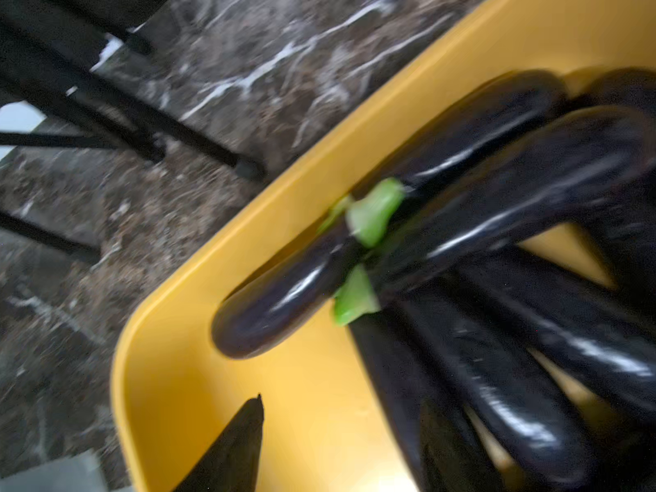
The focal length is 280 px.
the point at column 370, row 428 range from camera: 0.182m
the point at column 646, row 252 observed depth: 0.122m
sensor-to-point at column 176, row 336 distance: 0.196m
dist the point at column 506, row 101 to the point at column 81, row 370: 0.410m
the point at column 176, row 336 → the point at column 370, row 428 length: 0.146m
camera depth of the point at column 81, row 370: 0.281m
dist the point at column 646, row 252 to the point at column 511, row 328: 0.067m
sensor-to-point at column 41, row 415 distance: 0.291m
